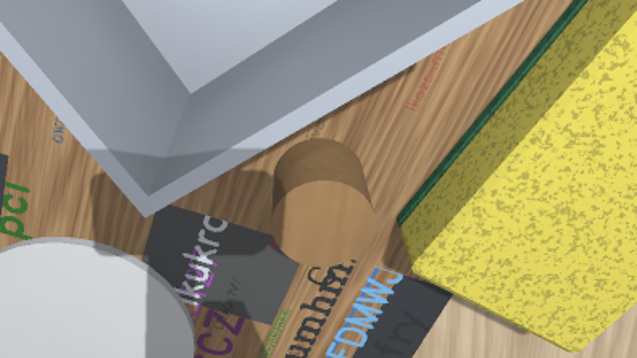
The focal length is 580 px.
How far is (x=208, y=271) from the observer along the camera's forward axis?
8.56 inches

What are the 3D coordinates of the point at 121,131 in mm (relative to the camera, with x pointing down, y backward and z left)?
(-11, -126, 45)

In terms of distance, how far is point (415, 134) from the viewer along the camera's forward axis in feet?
0.639

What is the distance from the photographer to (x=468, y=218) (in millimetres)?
173

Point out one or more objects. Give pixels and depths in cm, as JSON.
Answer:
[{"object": "cylinder", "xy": [321, 203], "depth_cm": 17.1}, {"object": "sponge", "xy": [603, 154], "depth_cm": 16.6}, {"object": "coaster", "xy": [76, 328], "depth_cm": 22.3}]

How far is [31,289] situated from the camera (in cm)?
21.3

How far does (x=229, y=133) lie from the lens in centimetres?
12.7

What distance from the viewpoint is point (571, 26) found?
17.0 centimetres

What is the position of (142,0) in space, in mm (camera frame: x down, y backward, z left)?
(-53, -166, 52)

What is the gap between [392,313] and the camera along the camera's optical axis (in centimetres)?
23.1

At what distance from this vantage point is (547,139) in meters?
0.163
